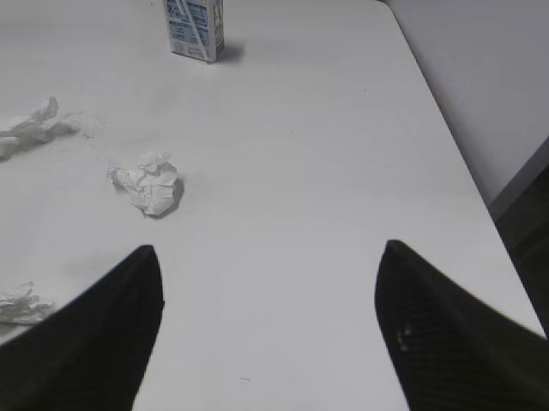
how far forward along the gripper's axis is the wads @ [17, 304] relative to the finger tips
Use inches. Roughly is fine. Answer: 6 in
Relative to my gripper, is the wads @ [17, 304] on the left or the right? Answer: Left
